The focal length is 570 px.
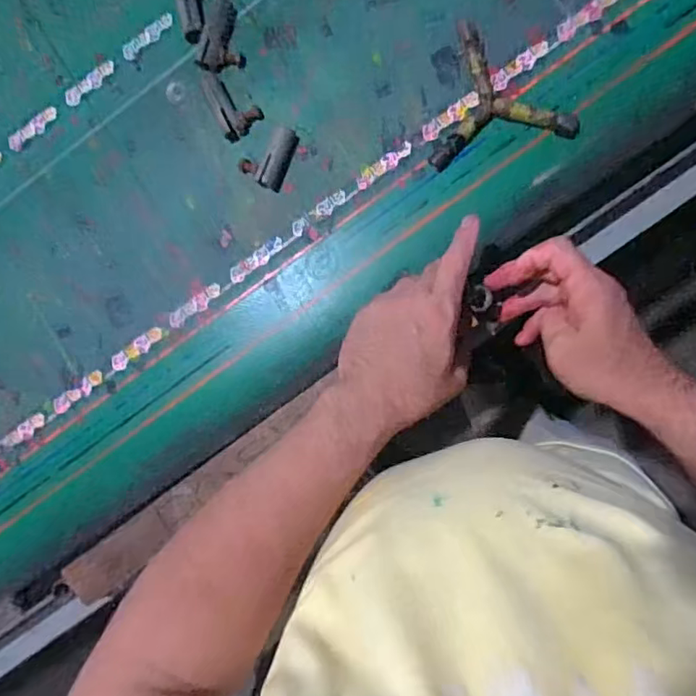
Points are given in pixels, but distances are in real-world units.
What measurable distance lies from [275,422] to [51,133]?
388 millimetres

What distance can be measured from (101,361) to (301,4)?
1.340 ft

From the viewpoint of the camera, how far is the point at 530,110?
0.519m

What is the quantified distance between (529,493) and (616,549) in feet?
0.176

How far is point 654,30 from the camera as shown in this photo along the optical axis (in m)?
0.523

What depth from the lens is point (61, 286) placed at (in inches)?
23.30

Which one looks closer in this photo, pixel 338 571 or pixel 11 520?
pixel 338 571

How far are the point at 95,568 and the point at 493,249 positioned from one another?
473 millimetres

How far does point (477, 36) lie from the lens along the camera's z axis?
0.533 metres

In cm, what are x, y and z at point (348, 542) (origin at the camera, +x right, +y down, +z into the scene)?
(0.0, 12.2, 35.9)

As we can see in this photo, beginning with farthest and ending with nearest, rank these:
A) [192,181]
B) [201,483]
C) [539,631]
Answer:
[192,181] → [201,483] → [539,631]

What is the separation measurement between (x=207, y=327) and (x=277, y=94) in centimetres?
24.0

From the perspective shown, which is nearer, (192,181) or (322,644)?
(322,644)

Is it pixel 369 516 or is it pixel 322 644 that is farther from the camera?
pixel 369 516

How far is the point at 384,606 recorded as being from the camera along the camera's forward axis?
29.9 cm

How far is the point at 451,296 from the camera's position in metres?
0.440

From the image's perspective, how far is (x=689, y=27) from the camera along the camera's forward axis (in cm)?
52.1

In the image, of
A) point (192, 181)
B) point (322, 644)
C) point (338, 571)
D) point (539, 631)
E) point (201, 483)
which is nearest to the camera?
point (539, 631)

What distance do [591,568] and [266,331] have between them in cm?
37.6

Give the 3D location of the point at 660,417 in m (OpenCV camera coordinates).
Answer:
(0.223, 0.050, 0.409)

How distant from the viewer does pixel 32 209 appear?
0.594 metres

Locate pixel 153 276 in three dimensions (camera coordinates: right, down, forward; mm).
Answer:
(-197, -72, 580)

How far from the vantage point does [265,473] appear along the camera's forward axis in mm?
393
